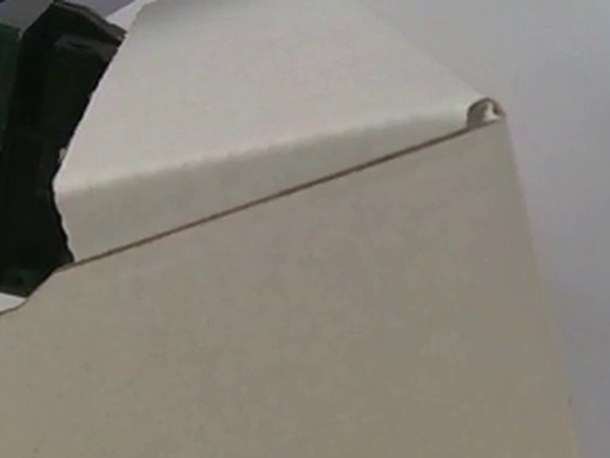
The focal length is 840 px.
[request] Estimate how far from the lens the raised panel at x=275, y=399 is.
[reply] about 8.2 cm
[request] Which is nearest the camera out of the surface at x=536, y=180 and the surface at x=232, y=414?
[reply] the surface at x=232, y=414
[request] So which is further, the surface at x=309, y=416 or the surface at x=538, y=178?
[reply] the surface at x=538, y=178
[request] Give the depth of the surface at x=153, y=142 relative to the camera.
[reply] about 8.2 cm
